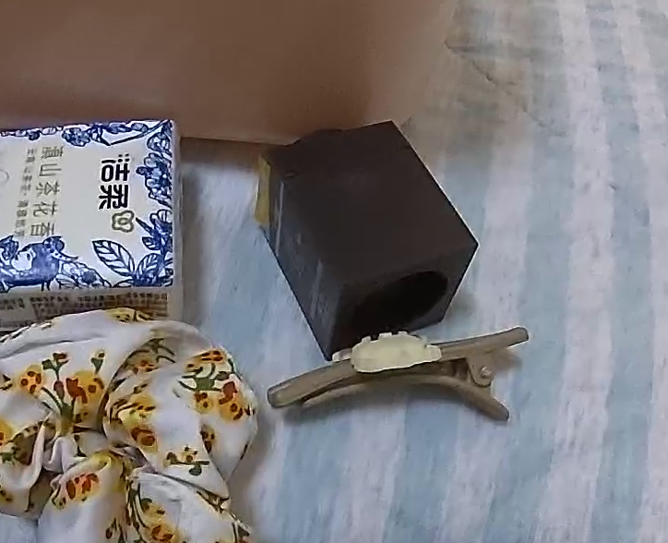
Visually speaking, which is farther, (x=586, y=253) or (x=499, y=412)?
(x=586, y=253)

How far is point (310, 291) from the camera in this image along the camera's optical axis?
0.147 m

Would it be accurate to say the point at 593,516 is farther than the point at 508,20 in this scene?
No

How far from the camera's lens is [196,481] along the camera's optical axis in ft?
0.358

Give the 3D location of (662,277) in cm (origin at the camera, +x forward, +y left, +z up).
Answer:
(17.7, -9.1, 0.2)

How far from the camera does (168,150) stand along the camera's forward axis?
0.152m

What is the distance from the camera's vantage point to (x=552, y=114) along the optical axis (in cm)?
20.6

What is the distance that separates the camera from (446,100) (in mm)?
203

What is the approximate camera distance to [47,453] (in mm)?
113

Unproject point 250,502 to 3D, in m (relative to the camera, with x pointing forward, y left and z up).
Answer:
(0.131, 0.016, -0.046)

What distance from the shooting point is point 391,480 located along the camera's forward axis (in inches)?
5.40

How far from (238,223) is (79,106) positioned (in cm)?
4.9

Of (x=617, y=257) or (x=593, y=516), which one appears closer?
(x=593, y=516)

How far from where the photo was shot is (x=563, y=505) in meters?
0.139

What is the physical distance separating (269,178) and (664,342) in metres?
0.108

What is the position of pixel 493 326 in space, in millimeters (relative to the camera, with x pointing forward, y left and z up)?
(161, -38, -12)

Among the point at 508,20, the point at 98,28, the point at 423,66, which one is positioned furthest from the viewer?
the point at 508,20

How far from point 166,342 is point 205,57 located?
0.065 m

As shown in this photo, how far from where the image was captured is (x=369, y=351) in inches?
5.46

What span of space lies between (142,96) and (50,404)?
7.8 centimetres

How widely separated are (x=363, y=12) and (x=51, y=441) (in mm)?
105

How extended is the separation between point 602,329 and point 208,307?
3.81 inches

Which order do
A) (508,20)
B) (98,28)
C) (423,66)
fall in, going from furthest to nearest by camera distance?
(508,20)
(423,66)
(98,28)
